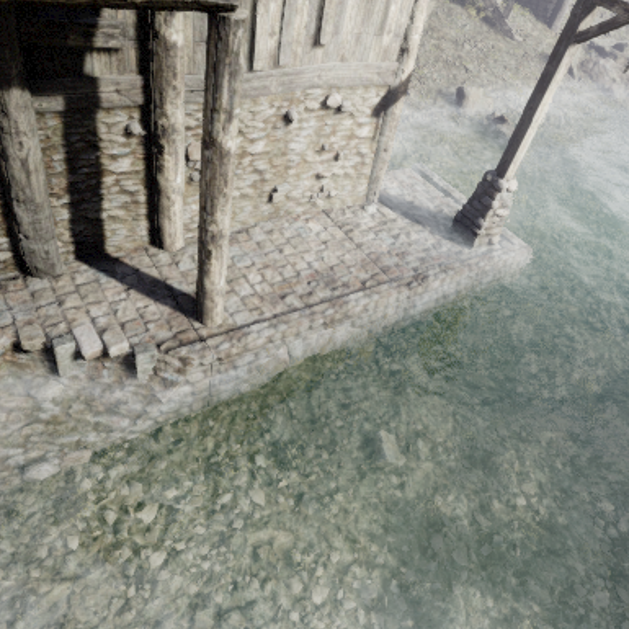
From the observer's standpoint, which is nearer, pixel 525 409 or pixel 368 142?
pixel 525 409

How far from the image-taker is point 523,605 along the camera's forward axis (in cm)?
733

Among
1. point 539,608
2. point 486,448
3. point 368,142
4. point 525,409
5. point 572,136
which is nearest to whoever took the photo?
point 539,608

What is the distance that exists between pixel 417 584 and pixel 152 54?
26.6ft

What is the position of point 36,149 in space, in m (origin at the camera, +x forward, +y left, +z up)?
(7.04, 3.74, 2.23)

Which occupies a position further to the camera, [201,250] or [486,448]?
[486,448]

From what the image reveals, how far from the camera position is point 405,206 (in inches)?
485

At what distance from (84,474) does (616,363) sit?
408 inches

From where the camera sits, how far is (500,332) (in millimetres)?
11058

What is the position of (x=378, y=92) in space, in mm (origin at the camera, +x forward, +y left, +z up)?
(10211, -1249, 4352)

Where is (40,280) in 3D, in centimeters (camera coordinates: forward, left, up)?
(836, 439, 55)

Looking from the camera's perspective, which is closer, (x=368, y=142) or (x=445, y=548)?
(x=445, y=548)

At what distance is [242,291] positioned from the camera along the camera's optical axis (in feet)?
29.9

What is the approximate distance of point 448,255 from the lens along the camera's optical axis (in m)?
11.2

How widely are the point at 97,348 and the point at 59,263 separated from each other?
1865mm

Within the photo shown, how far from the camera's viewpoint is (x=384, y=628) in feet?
22.5

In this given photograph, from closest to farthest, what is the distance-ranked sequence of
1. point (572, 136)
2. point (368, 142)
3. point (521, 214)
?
point (368, 142) → point (521, 214) → point (572, 136)

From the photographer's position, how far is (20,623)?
6.24 m

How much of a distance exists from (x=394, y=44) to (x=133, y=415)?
7.95 meters

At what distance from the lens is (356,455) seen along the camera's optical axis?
336 inches

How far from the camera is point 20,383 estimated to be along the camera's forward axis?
7.89 m

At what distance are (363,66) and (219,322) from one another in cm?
535

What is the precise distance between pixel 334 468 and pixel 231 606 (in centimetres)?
248
